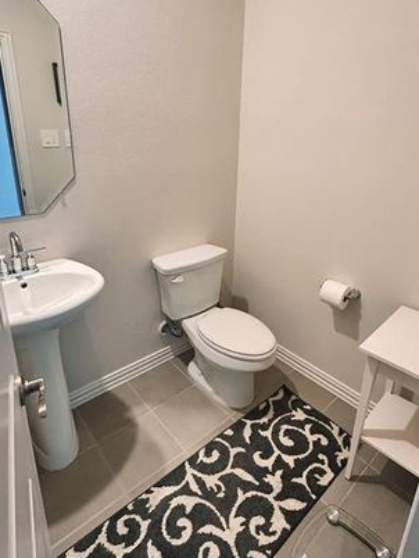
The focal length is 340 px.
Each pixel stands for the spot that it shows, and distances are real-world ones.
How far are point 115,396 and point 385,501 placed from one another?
130 cm

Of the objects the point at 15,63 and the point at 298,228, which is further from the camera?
the point at 298,228

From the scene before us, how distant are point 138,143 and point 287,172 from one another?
80 centimetres

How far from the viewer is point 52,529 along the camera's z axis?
1383mm

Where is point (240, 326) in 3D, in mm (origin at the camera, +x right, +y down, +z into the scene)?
(165, 229, 1819)

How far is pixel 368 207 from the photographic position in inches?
59.9

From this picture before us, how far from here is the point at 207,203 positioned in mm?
1979

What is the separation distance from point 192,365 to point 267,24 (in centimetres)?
192

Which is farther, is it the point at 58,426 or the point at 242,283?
the point at 242,283

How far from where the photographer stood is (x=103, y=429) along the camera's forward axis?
5.75ft

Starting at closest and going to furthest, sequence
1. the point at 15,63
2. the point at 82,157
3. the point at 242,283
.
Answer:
the point at 15,63
the point at 82,157
the point at 242,283

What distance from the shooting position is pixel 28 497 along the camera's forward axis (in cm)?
76

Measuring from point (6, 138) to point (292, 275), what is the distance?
152 centimetres

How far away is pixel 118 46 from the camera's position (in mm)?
1361

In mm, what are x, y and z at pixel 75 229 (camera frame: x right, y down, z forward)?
(-600, -234, 1538)

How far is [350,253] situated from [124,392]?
4.55ft

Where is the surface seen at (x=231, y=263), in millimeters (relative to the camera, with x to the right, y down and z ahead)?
(148, -126, 2296)

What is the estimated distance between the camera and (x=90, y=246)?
161 cm

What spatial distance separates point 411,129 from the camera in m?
1.29

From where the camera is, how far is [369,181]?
1.48 m

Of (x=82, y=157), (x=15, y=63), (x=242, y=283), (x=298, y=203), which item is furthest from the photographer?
(x=242, y=283)

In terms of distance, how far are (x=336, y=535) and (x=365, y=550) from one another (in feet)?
0.32

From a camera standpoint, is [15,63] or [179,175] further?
[179,175]
